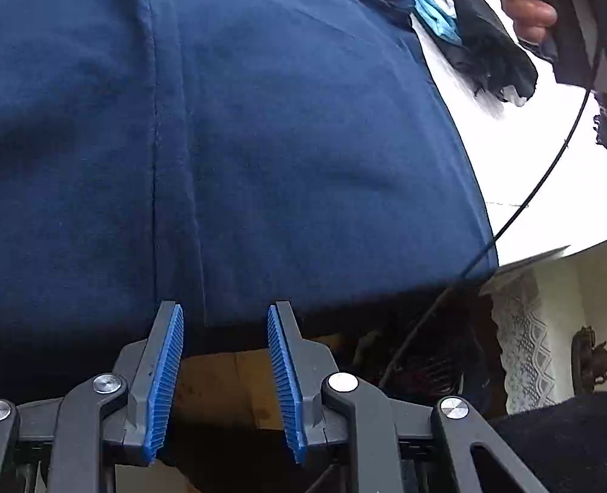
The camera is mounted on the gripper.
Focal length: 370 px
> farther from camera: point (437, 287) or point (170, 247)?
It would be point (437, 287).
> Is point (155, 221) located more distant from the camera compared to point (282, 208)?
no
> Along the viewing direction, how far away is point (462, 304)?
I'd say 0.769 metres.
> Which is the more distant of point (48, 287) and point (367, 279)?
Point (367, 279) is deeper.
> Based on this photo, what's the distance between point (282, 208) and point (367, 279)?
0.053 metres
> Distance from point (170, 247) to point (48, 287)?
About 0.043 metres.
